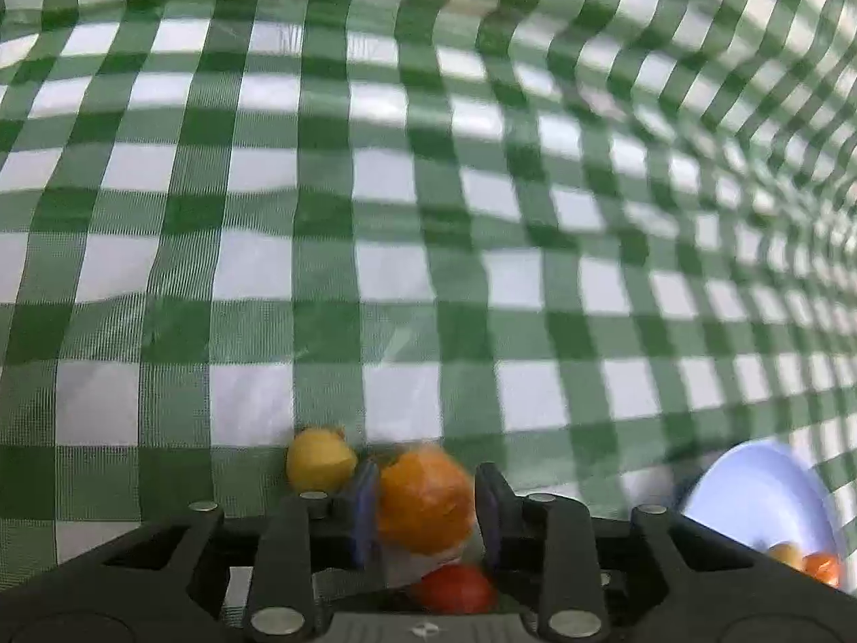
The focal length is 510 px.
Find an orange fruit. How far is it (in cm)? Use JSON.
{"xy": [426, 513], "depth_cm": 16.5}
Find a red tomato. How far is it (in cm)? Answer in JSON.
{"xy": [456, 586], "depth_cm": 16.3}
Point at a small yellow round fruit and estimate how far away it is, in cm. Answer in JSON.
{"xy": [320, 461], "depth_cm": 16.6}
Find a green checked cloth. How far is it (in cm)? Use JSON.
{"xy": [573, 194], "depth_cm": 29.2}
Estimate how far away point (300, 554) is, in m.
0.078
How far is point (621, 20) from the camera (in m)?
0.306
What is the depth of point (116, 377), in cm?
16.1
